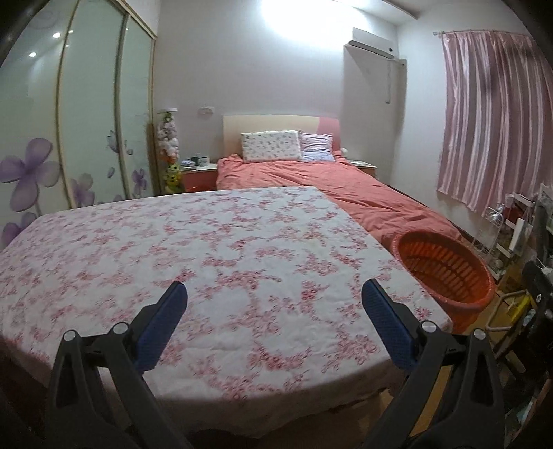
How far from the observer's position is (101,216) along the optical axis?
1.522 ft

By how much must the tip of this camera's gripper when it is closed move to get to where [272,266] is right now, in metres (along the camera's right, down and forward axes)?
(-0.006, 0.026, 0.188)

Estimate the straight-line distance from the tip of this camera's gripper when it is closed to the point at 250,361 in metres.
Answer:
0.11

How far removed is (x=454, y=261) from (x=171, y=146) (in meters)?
2.46

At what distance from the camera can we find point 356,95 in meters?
2.35

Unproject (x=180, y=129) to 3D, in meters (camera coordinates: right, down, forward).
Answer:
(-1.095, -1.110, 2.097)

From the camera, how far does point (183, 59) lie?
5.588 feet

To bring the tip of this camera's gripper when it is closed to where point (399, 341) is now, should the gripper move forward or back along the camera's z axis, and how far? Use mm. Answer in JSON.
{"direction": "back", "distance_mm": 61}

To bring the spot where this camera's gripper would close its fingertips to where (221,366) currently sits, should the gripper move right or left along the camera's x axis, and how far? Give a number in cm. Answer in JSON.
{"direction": "left", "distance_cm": 5.4}

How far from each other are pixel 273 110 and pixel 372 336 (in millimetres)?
2533

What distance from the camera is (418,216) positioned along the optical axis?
1.08m

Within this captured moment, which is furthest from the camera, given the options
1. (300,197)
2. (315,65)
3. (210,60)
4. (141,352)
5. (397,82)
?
(397,82)

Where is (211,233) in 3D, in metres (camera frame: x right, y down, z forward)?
(-0.126, 0.014, 0.400)

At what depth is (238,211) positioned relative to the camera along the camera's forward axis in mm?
491

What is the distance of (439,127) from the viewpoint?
190.9cm

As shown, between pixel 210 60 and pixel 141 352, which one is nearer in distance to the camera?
pixel 141 352

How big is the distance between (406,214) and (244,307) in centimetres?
118.5

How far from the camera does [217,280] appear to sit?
286mm

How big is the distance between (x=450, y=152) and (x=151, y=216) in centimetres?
284.5

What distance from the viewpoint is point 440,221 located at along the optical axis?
104.2cm

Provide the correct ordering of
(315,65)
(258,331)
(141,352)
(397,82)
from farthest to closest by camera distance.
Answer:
1. (397,82)
2. (315,65)
3. (258,331)
4. (141,352)

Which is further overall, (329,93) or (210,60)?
(329,93)

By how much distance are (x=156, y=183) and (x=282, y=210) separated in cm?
224.6

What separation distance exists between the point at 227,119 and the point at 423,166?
2.59 metres

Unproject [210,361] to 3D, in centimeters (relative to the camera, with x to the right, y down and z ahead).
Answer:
(-6.5, 13.4, 17.4)

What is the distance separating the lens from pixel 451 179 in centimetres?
184.8

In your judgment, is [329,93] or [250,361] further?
[329,93]
